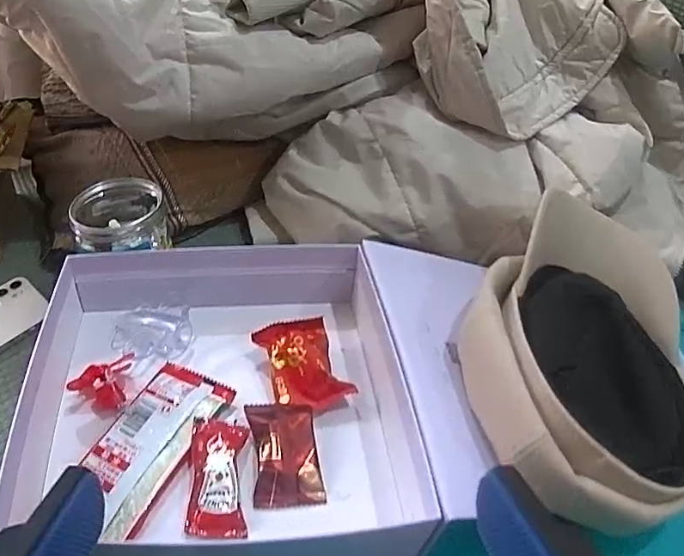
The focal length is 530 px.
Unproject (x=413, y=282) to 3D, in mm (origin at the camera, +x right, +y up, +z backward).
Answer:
(51, -3, -374)

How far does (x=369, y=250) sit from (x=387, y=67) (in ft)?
0.615

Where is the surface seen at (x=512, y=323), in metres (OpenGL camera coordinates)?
(0.097, -0.024, -0.288)

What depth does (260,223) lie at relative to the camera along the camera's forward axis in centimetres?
47.3

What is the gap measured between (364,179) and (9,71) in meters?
0.417

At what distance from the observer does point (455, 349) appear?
32.6 cm

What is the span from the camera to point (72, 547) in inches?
3.37

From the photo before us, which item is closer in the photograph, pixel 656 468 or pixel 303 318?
pixel 656 468

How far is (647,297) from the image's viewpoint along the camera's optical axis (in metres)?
0.368

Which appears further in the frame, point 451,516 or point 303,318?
point 303,318

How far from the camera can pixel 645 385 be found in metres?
0.275

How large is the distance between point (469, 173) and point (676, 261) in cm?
22.6

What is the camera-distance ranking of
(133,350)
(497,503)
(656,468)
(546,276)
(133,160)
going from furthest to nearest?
(133,160), (133,350), (546,276), (656,468), (497,503)

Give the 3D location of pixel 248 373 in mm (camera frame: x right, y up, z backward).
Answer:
(-64, -66, -358)

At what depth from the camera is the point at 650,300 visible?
366mm

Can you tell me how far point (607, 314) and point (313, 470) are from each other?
203mm

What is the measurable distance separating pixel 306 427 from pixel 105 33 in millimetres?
315

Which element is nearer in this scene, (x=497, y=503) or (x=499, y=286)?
(x=497, y=503)

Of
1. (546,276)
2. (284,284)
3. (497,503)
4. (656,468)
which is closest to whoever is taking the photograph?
(497,503)

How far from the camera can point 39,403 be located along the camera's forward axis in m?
0.278

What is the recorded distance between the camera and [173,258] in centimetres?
37.2

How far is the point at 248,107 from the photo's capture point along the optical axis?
0.409m

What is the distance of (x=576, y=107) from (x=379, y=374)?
0.329 meters
